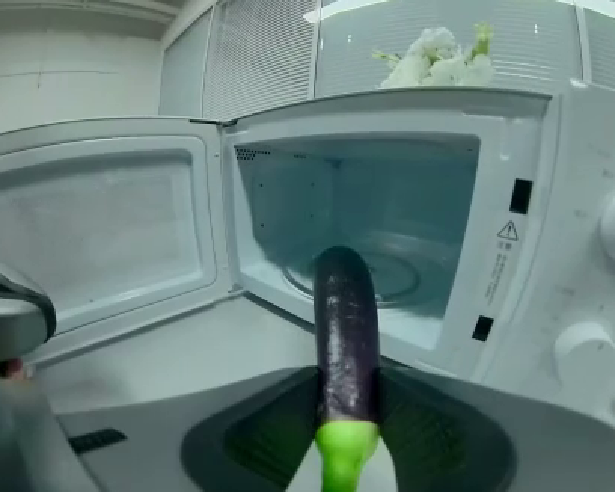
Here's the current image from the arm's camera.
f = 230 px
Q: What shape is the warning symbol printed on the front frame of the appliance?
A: A triangle with an exclamation mark
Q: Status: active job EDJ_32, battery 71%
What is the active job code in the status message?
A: EDJ_32
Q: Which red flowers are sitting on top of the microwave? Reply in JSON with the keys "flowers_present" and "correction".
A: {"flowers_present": true, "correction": "The flowers on top are white, not red."}
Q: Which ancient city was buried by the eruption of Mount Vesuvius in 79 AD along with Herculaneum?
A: Pompeii was buried along with Herculaneum.
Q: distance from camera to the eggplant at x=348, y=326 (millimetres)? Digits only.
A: 112
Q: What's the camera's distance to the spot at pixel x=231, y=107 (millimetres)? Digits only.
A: 1354
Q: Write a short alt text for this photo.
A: A gripper holds a vegetable in front of an open white microwave.
